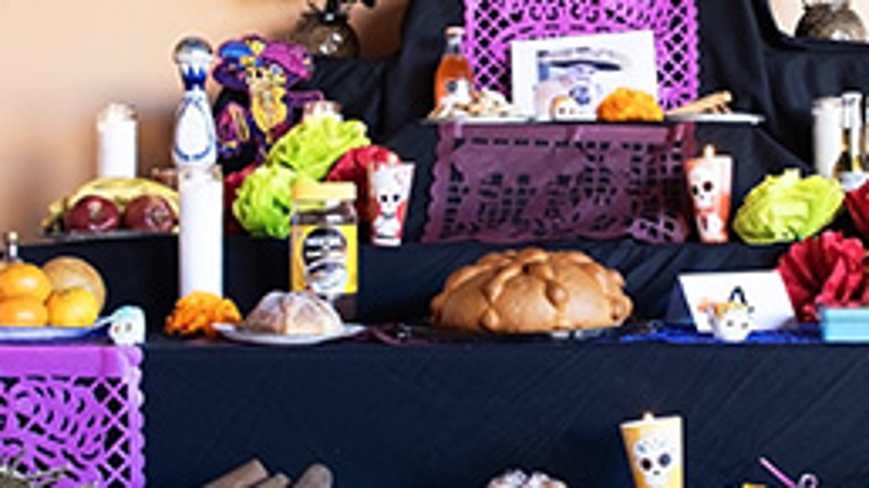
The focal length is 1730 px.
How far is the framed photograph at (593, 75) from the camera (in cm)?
331.6
